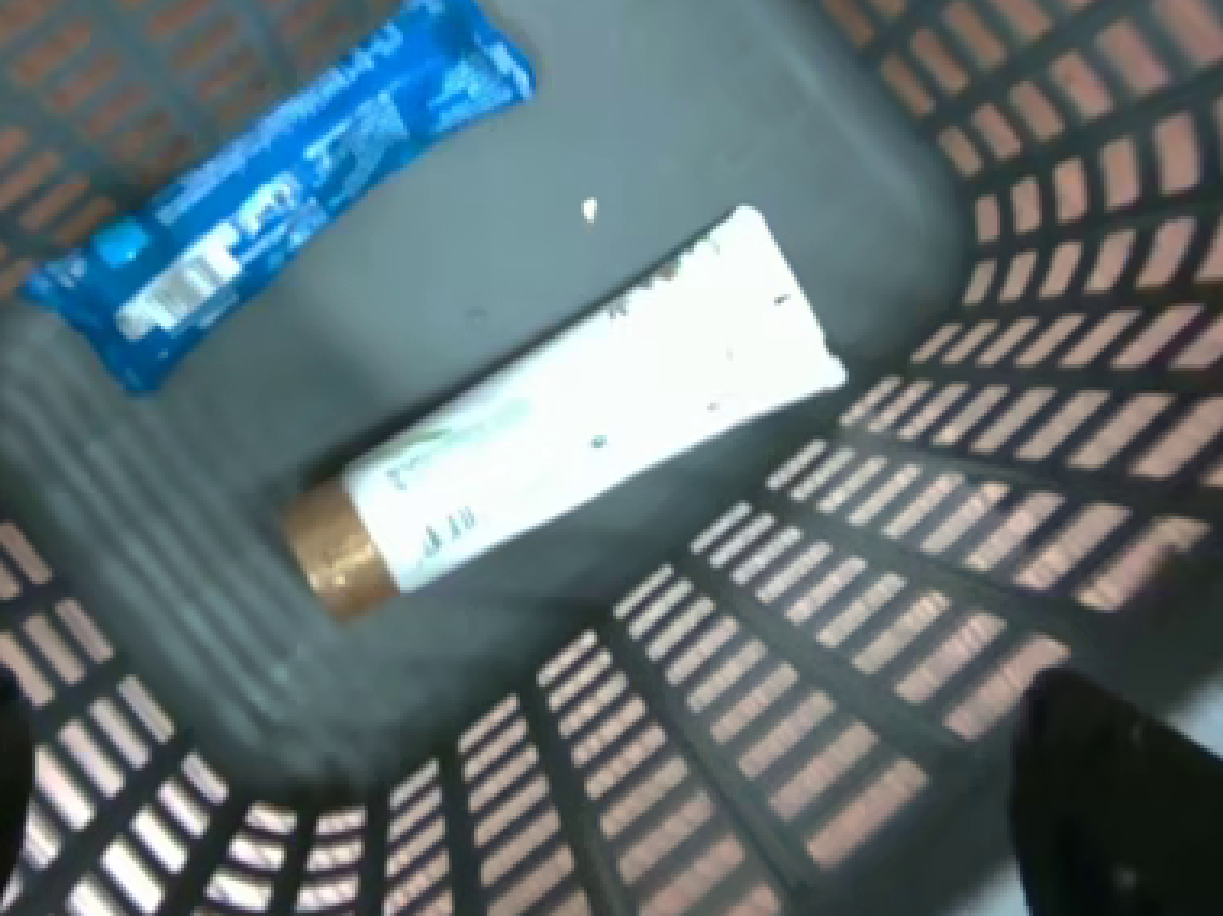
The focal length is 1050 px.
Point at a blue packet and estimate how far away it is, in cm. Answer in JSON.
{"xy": [279, 179], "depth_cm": 37.2}
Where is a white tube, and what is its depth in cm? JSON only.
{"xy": [582, 401], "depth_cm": 38.0}
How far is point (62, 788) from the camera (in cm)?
30.5
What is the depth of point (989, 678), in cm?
20.4
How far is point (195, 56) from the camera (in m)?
0.34
